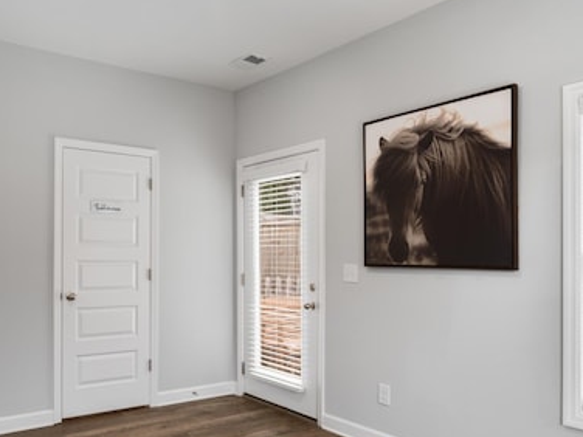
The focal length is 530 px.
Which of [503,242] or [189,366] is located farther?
[189,366]

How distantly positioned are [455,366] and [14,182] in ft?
10.6

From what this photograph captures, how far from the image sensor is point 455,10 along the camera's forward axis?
344 centimetres

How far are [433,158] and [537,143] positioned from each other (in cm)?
60

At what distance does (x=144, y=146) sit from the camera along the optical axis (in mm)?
4468

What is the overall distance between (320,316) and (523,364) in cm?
151

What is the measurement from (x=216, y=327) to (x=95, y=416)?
4.36 feet

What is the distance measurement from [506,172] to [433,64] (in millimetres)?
873

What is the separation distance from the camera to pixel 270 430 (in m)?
3.89

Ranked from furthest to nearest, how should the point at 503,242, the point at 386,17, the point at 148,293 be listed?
1. the point at 148,293
2. the point at 386,17
3. the point at 503,242

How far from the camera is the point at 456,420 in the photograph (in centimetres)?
325

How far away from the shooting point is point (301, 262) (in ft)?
14.1

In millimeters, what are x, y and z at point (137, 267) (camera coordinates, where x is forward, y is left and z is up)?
(4341, 1298, -411)

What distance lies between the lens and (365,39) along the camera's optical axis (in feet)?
13.0

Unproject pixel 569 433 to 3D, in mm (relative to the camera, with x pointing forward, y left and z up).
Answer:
(2805, -1361, -1073)

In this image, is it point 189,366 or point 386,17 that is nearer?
point 386,17

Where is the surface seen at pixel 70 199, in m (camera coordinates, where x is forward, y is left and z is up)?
(3.99, 1.72, 0.15)

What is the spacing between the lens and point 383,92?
3812mm

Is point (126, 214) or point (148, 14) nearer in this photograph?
point (148, 14)

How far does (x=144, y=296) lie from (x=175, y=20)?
85.6 inches

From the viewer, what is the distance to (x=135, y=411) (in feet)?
13.7

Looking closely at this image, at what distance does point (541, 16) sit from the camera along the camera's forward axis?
306 cm

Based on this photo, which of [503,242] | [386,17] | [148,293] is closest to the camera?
[503,242]
